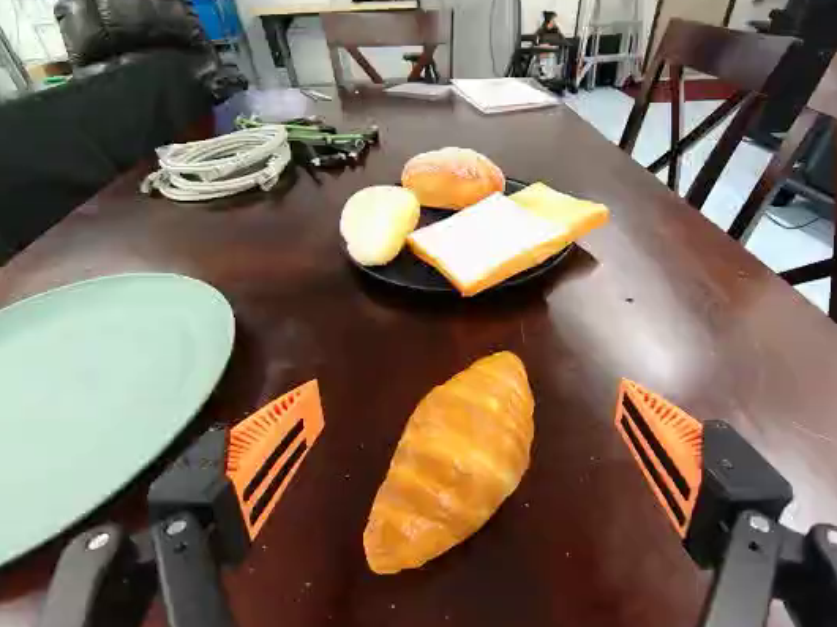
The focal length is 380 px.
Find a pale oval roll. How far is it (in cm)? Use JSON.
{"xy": [378, 226], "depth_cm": 34.8}
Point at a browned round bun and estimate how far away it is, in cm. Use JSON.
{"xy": [454, 179], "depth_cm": 40.2}
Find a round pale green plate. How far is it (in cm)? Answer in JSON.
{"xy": [87, 395], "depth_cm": 25.6}
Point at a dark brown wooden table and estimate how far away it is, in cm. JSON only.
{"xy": [626, 578], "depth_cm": 18.0}
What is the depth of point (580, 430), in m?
0.241
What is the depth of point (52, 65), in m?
2.624
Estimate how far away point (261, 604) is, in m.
0.173
